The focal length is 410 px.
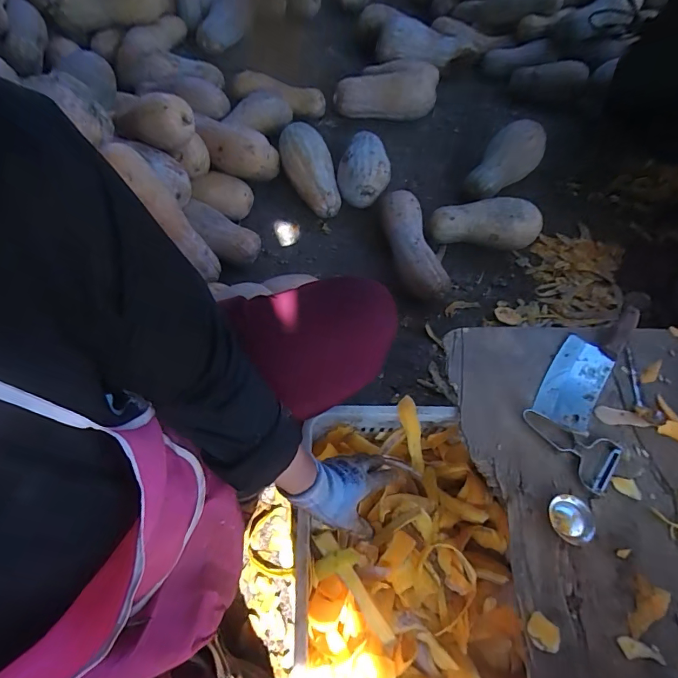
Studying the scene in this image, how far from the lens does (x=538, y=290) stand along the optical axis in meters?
1.134

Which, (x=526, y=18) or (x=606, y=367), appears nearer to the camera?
(x=606, y=367)

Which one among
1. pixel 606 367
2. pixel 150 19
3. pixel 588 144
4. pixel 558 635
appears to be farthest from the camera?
pixel 150 19

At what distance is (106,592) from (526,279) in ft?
3.833

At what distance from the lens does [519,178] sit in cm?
127.3

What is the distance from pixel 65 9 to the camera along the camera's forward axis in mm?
1624

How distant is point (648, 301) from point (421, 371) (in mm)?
640

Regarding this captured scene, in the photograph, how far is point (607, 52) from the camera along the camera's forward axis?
4.374 feet

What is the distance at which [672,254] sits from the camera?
1.131m

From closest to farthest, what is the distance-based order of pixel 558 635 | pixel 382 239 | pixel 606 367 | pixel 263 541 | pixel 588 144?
pixel 558 635 → pixel 606 367 → pixel 263 541 → pixel 382 239 → pixel 588 144

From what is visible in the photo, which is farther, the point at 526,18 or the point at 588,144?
the point at 526,18

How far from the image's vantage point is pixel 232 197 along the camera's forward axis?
46.17 inches

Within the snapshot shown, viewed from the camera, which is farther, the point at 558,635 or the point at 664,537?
the point at 664,537

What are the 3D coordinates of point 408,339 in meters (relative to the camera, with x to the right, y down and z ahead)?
(0.177, 0.002, 1.047)

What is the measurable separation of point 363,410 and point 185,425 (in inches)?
12.60

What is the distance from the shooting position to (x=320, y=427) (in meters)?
0.676

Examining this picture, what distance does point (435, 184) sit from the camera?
52.52 inches

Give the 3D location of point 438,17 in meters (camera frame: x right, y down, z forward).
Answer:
(0.363, -1.166, 1.528)

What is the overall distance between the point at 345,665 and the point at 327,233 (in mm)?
1039

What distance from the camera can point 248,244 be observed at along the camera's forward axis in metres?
1.094

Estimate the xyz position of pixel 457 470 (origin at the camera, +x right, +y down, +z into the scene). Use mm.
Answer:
(202, 225, 689)

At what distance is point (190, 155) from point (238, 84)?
462mm

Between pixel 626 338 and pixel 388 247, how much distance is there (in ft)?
2.045
